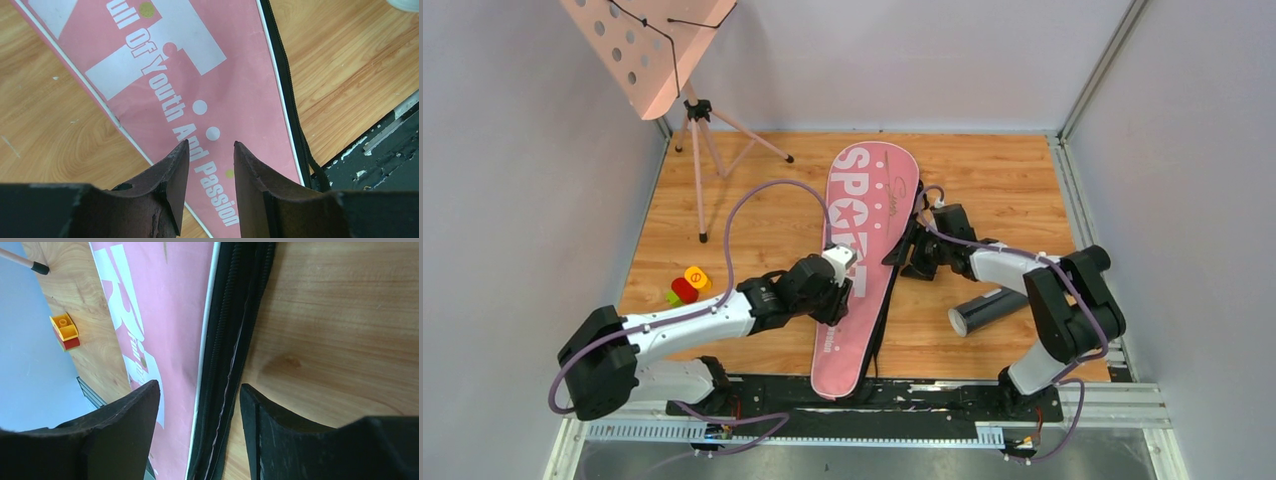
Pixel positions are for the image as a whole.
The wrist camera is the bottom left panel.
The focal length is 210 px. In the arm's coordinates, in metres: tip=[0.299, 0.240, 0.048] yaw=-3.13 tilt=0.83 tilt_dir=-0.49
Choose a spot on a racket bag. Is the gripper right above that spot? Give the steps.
Racket bag: pixel (173, 316)
Where the gripper would land: (198, 385)
Error right in the picture: about -0.023 m
Error up in the picture: about 0.044 m
Picture right, in the arm's axes = (cos(yaw), sin(yaw)) = (cos(-3.13), sin(-3.13)) = (-1.000, -0.012)
Picture up, in the arm's axes = (-sin(yaw), cos(yaw)) = (0.012, -1.000)
Move = error right * picture right + error up * picture up = -0.023 * (-1.000, -0.012) + 0.044 * (0.012, -1.000) = (0.024, -0.044) m
Goal = tip + move = (0.299, 0.240) + (0.024, -0.044) = (0.323, 0.196) m
Length of the move = sqrt(0.024^2 + (-0.044)^2) = 0.050 m
Lined up (within 0.02 m)? 0.050 >= 0.02, so no
